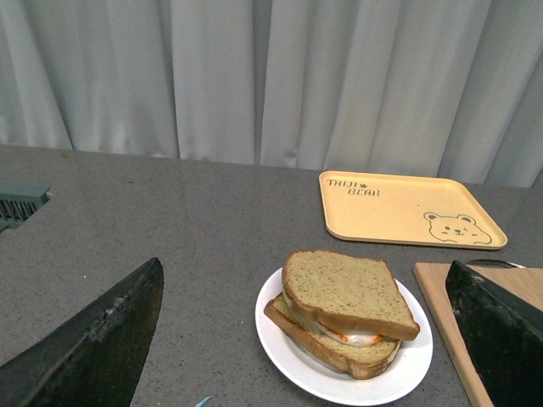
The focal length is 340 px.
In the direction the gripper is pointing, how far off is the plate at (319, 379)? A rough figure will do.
0.12 metres
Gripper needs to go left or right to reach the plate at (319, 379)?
Right
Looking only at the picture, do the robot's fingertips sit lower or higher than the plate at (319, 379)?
Higher
